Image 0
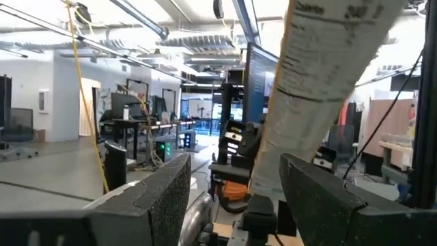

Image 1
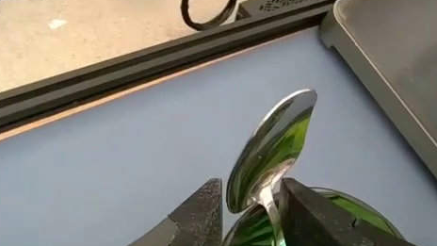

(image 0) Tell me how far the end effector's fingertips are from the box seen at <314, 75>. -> 6.0 cm
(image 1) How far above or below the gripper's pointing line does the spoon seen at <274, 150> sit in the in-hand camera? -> 1.4 cm up
